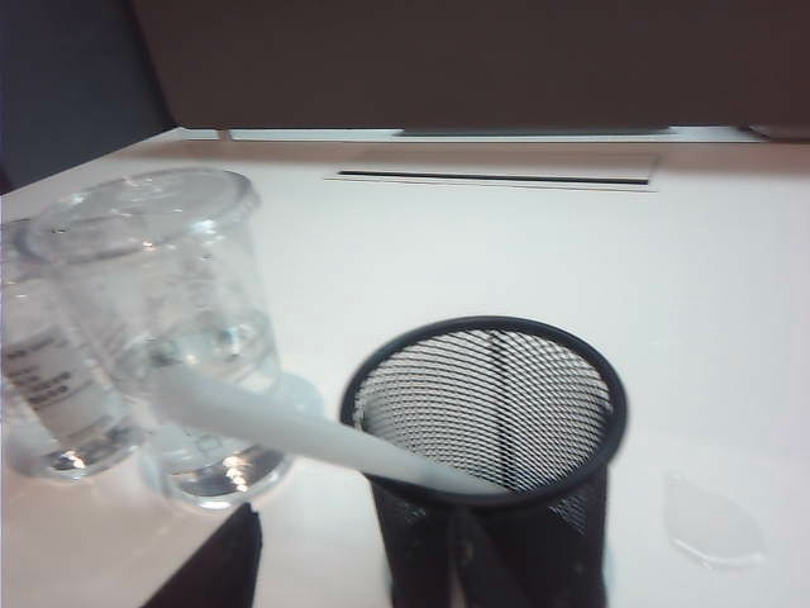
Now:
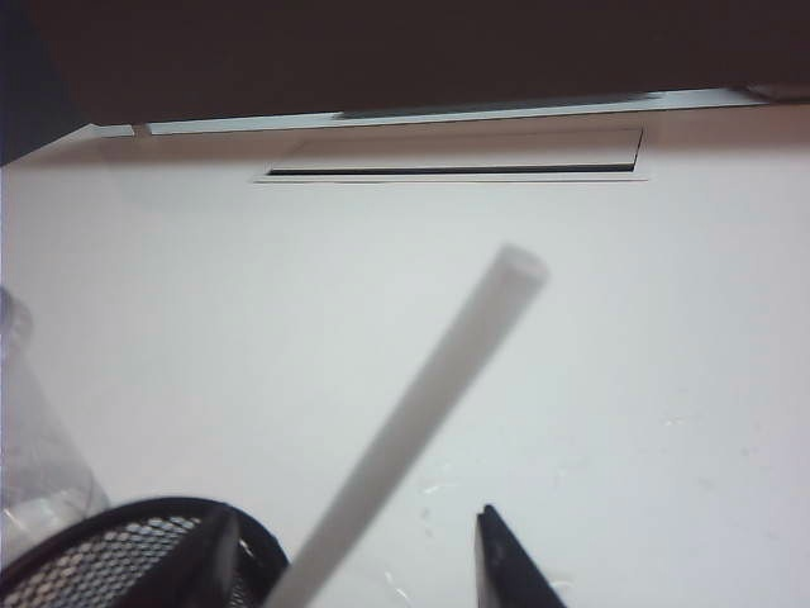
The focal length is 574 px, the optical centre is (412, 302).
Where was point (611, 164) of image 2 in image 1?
[630, 178]
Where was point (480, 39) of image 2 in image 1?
[526, 74]
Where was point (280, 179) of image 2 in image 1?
[348, 177]
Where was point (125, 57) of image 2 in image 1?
[222, 72]
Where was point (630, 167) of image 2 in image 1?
[646, 182]
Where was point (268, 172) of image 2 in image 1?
[338, 172]
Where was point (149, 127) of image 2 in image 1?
[232, 133]
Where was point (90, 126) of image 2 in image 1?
[179, 129]
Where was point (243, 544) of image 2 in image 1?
on the gripper
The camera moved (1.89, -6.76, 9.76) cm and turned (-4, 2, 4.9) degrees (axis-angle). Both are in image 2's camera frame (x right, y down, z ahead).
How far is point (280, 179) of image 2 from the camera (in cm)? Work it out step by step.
Match in image 1: (348, 177)
Lens distortion: small
Without the rotation = (348, 177) rotated by (4, -2, -4.9) degrees = (314, 141)
Shift in y = 141 − 179 = -38 px
Pixels from centre = 141 − 302 = -161 px
Depth = (focal length × move down − pixels from centre × move ahead) / shift = (574 × (-6.76) − (-161) × 9.76) / (-38) = (-3880.24 − (-1571.36)) / (-38) = -2308.88 / (-38) = 60.8 cm
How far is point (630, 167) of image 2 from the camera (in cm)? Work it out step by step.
Match in image 1: (646, 182)
Lens distortion: small
Without the rotation = (646, 182) rotated by (4, -2, -4.9) degrees = (614, 122)
Shift in y = 122 − 167 = -45 px
Pixels from centre = 122 − 302 = -180 px
Depth = (focal length × move down − pixels from centre × move ahead) / shift = (574 × (-6.76) − (-180) × 9.76) / (-45) = (-3880.24 − (-1756.8)) / (-45) = -2123.44 / (-45) = 47.2 cm
